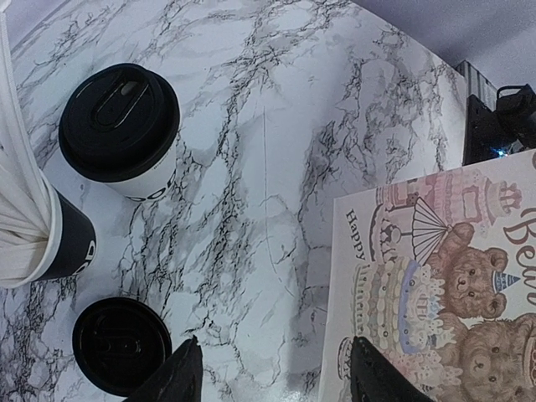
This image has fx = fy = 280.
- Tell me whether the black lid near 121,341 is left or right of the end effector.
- Left.
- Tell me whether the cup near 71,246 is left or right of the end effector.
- Left.
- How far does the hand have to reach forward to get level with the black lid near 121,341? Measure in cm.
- 7.7 centimeters.
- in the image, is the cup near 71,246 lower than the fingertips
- No.
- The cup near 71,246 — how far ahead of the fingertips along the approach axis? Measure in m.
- 0.083 meters.
